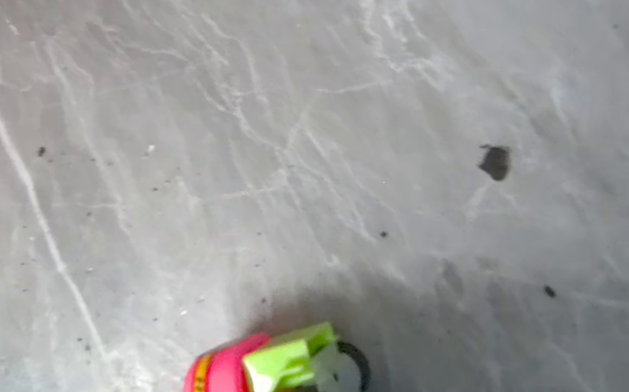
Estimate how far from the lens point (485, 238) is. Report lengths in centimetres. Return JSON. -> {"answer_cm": 12.5}
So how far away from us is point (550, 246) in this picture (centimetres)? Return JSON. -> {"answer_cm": 12.1}
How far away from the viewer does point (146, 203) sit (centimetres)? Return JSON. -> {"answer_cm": 14.8}
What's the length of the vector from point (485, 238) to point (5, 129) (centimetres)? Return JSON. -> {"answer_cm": 13.6}
